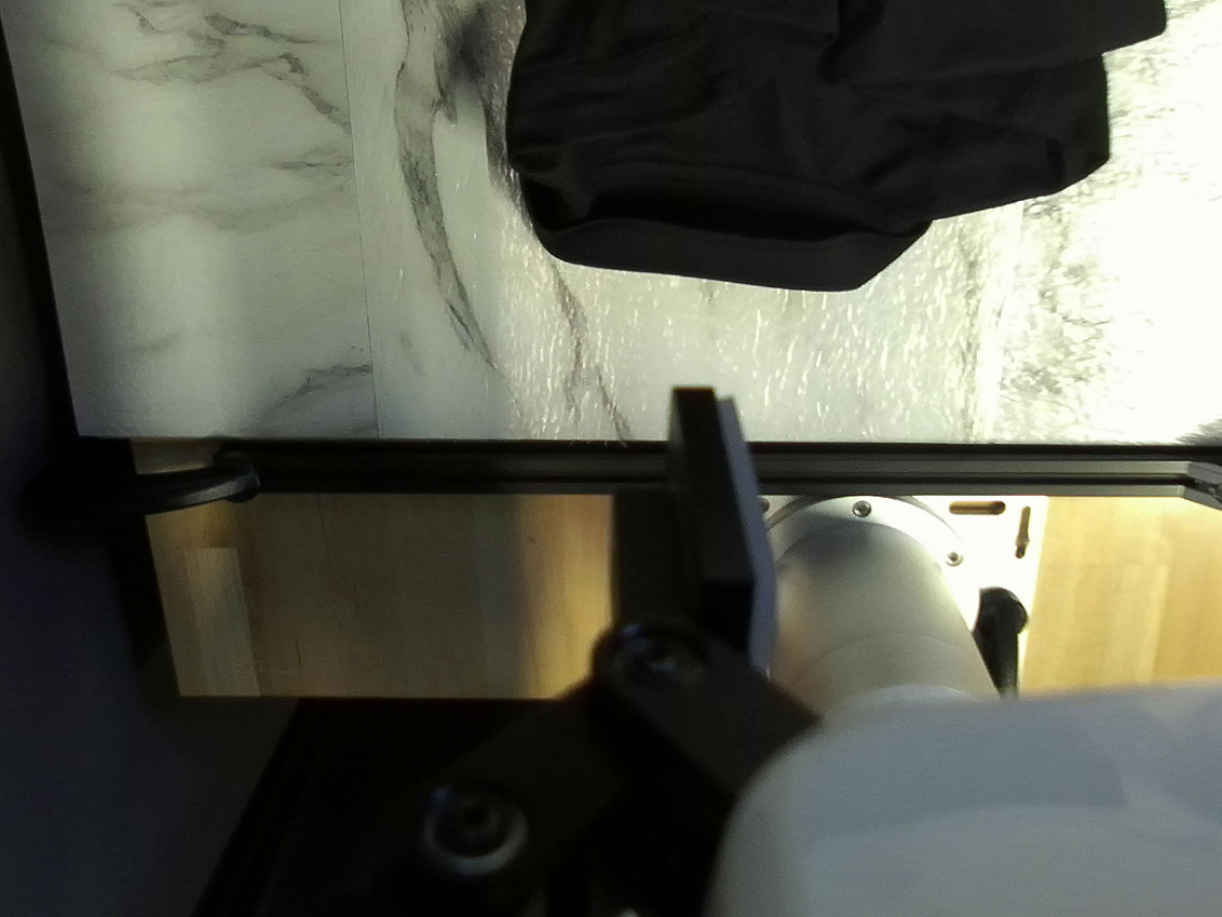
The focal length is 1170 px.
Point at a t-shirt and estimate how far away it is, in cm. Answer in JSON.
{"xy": [827, 70], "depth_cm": 49.5}
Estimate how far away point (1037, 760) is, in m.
0.073
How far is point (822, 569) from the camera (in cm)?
53.8
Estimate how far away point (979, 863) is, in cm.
6.7
